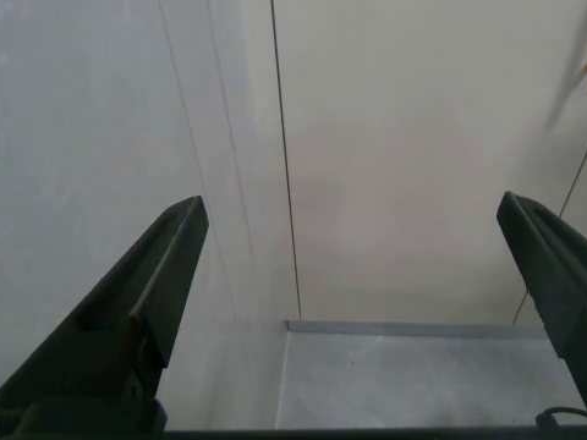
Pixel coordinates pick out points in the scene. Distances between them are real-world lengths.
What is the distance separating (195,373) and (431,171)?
0.38 m

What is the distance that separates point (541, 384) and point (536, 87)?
55.8cm

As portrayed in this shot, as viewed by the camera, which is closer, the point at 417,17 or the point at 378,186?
the point at 417,17

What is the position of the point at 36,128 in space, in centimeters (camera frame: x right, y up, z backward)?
(-9.1, 3.2, -14.9)

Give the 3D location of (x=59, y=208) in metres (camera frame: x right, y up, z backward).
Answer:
(-0.090, 0.005, -0.161)

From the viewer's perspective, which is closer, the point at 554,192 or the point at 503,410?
the point at 554,192

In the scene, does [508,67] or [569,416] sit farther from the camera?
[569,416]

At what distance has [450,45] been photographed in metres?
0.42

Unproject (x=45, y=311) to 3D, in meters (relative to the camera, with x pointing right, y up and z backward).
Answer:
(-0.093, -0.034, -0.156)

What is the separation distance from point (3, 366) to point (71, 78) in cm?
10.9

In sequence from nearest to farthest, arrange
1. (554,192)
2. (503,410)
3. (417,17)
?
(417,17) < (554,192) < (503,410)

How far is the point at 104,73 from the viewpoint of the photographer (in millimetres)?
187

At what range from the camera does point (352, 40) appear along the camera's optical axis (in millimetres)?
425

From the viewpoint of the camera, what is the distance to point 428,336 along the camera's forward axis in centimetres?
80.5

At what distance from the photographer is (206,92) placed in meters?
0.31

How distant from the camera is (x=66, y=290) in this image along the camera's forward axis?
0.545ft

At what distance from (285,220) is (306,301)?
180 millimetres

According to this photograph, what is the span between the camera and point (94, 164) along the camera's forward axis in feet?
0.60

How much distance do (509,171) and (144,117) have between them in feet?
1.53

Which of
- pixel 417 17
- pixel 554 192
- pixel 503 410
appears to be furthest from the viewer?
pixel 503 410

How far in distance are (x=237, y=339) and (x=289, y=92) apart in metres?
0.28

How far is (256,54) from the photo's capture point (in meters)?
0.44

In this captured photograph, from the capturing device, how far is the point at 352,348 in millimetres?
796
